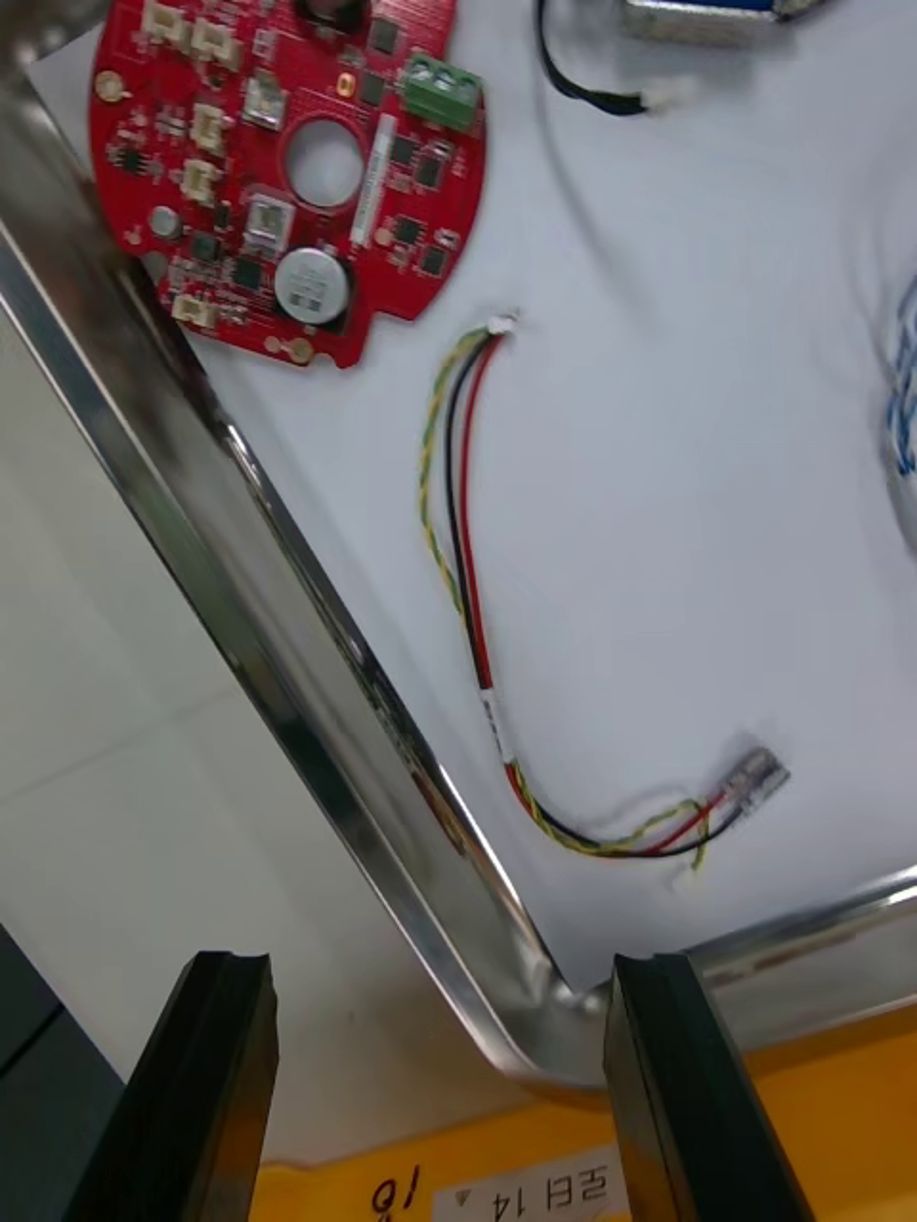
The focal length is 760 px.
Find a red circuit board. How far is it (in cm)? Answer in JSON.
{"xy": [148, 111], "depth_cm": 16.9}
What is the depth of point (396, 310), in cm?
18.5
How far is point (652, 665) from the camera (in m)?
0.208
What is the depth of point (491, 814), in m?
0.227
